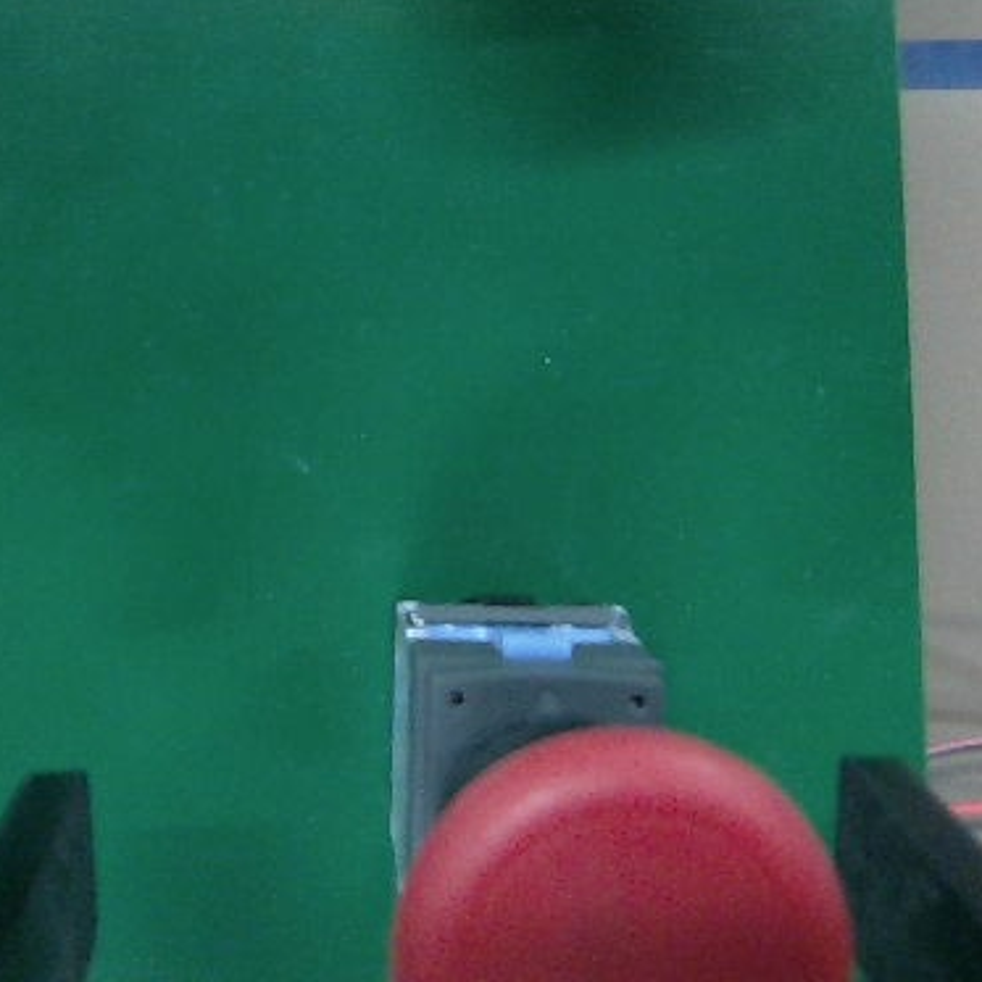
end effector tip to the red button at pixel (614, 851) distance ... 4.5 centimeters
